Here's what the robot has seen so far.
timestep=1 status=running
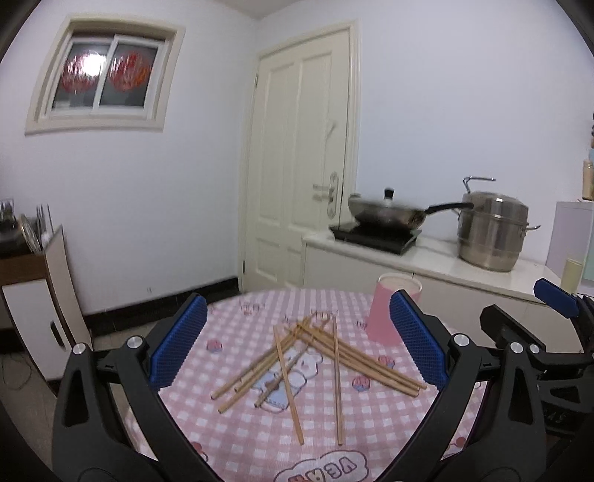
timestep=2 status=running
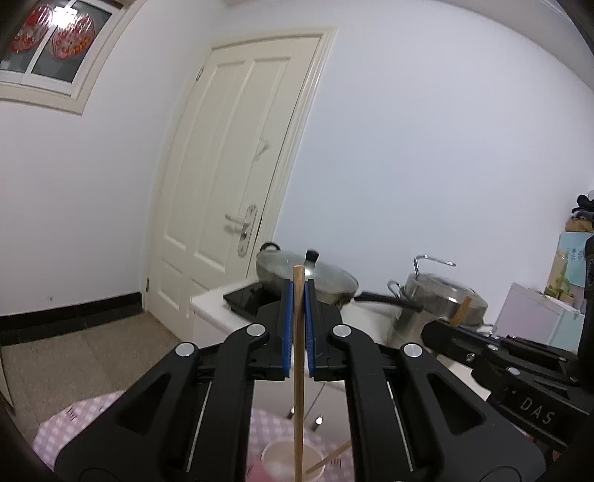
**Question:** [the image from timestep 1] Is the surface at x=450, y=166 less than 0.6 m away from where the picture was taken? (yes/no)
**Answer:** No

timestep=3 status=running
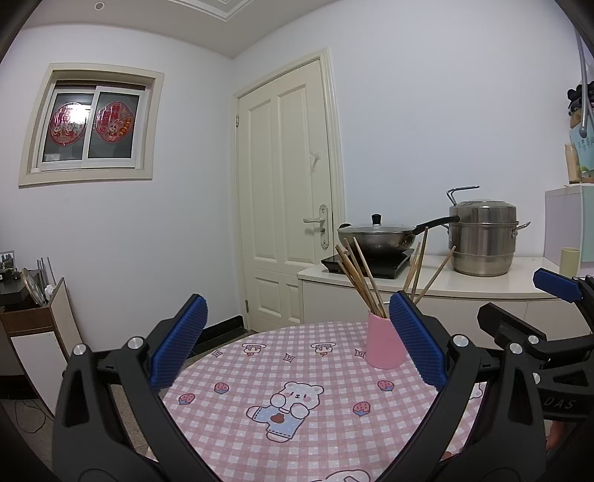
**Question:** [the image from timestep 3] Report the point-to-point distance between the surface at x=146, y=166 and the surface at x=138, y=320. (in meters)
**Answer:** Around 1.044 m

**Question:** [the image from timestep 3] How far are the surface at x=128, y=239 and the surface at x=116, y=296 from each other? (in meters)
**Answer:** Around 0.386 m

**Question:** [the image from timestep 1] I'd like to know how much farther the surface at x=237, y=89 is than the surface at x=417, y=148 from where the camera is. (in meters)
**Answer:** Around 0.617 m

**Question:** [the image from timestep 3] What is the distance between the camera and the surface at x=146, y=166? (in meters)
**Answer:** Around 1.258 m

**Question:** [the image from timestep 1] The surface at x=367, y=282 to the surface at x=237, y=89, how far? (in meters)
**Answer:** Around 1.705 m

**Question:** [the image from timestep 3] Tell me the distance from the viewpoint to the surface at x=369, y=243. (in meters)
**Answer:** Around 0.760 m

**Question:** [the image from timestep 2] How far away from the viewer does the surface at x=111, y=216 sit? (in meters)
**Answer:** Around 1.078 m

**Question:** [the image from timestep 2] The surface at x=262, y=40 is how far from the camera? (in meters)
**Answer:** Around 1.036 m

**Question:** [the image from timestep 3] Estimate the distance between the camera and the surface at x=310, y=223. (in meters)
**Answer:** Around 1.361 m

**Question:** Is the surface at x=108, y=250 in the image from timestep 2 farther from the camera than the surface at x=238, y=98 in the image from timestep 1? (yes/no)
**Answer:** No

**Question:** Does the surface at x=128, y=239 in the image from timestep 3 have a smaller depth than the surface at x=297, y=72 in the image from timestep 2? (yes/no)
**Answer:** No

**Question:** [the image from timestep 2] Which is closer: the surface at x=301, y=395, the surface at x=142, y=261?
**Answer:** The surface at x=301, y=395

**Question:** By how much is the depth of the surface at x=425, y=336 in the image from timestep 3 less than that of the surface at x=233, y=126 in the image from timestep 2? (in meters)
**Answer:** 1.007 m

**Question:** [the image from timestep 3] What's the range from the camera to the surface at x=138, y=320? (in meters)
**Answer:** Around 1.177 m

